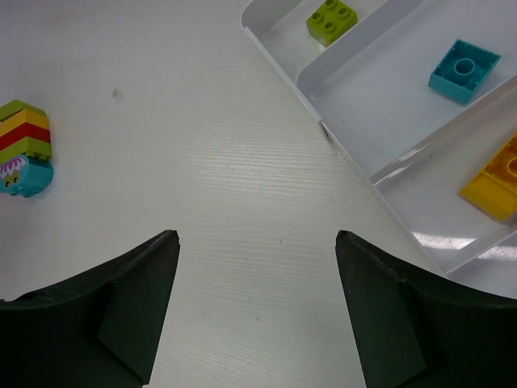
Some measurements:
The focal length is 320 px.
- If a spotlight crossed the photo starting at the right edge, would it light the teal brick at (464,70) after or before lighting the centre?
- before
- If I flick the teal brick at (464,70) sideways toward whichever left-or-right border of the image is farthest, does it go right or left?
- left
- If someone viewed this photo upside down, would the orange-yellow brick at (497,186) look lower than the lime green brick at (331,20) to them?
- no
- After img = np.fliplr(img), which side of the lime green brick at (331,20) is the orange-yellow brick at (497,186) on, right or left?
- left
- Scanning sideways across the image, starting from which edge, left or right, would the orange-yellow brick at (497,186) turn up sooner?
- right
